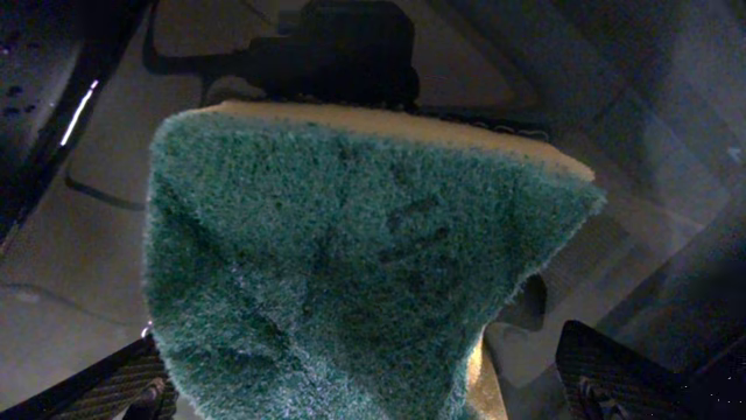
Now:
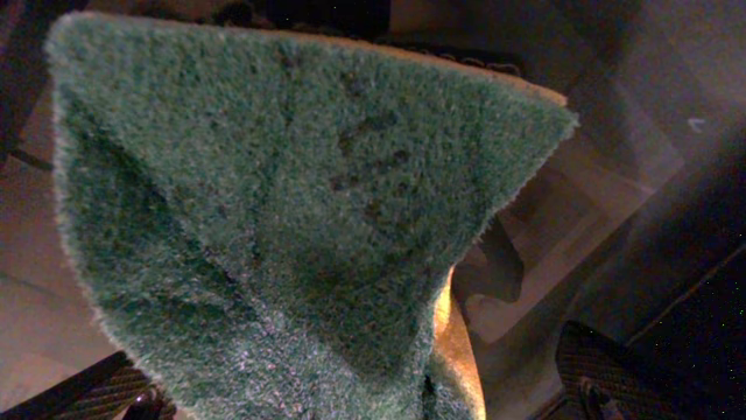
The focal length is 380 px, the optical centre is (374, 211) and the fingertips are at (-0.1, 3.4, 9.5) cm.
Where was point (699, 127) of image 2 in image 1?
[741, 158]
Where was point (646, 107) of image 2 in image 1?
[680, 135]
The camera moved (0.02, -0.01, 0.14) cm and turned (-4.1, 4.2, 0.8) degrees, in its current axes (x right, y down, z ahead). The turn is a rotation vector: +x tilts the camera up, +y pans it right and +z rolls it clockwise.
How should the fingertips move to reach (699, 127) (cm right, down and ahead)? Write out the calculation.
In image 1: (741, 158)
Lens distortion: small
Corrected for the turn = (741, 158) rotated by (4.1, -4.2, -0.8) degrees = (694, 130)
Shift in x = 694 - 699 = -5 px, too small to triangulate
Depth ≈ 9.2 cm
Right of the camera = (x - centre x) * depth / focal length = (699 - 374) * 9.2 / 380 = 7.9 cm
Down from the camera = (y - centre y) * depth / focal length = (127 - 211) * 9.2 / 380 = -2.0 cm
Offset = (right, down, depth) - fingertips = (7.9, -2.0, 9.2) - (-0.1, 3.4, 9.5) = (8.0, -5.4, -0.3) cm
Would the fingertips close on that exact spot? no
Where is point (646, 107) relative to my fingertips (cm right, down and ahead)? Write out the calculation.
In image 1: (680, 135)
Lens distortion: small
Corrected for the turn = (680, 135) rotated by (4.1, -4.2, -0.8) degrees = (640, 107)
Shift in x = 640 - 646 = -6 px, too small to triangulate
Depth ≈ 8.8 cm
Right of the camera = (x - centre x) * depth / focal length = (646 - 374) * 8.8 / 380 = 6.3 cm
Down from the camera = (y - centre y) * depth / focal length = (107 - 211) * 8.8 / 380 = -2.4 cm
Offset = (right, down, depth) - fingertips = (6.3, -2.4, 8.8) - (-0.1, 3.4, 9.5) = (6.4, -5.8, -0.7) cm
Would the fingertips close on that exact spot? no
